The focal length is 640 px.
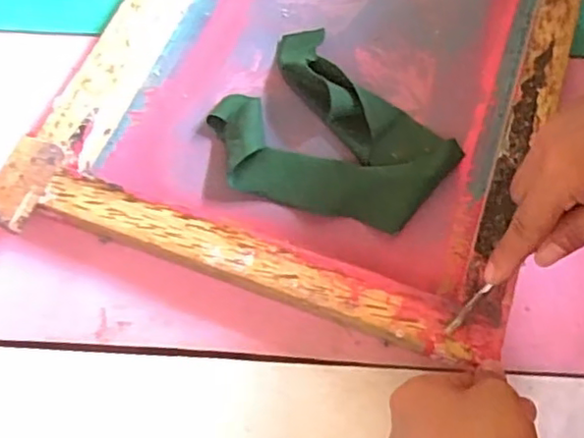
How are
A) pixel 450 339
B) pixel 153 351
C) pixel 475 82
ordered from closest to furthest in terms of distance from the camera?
pixel 450 339 → pixel 153 351 → pixel 475 82

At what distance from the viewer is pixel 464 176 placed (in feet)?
1.609

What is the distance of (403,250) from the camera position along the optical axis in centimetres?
48.1

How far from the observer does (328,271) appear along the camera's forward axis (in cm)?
45.1

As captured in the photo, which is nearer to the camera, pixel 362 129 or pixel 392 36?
pixel 362 129

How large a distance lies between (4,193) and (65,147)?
55mm

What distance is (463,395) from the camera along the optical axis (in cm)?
34.8

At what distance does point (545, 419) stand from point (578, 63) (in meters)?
0.293

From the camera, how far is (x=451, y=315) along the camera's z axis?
431mm

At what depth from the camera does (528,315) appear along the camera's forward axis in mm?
458

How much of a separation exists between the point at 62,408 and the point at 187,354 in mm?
89

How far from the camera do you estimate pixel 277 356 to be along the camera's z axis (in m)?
0.465

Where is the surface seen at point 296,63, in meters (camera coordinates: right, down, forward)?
(0.004, -0.129, 0.518)

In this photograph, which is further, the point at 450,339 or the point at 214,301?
the point at 214,301

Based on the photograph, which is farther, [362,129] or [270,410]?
[362,129]

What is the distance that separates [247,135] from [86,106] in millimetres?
129

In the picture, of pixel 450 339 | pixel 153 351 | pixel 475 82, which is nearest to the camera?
pixel 450 339

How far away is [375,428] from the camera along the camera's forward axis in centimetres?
44.4

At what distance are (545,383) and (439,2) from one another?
1.110ft

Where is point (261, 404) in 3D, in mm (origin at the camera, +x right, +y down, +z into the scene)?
(-19, 123, 457)

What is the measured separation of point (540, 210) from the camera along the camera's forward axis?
14.72 inches

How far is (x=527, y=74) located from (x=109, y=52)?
34.2cm

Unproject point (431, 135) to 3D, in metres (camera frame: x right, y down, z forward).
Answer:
(0.113, -0.068, 0.505)
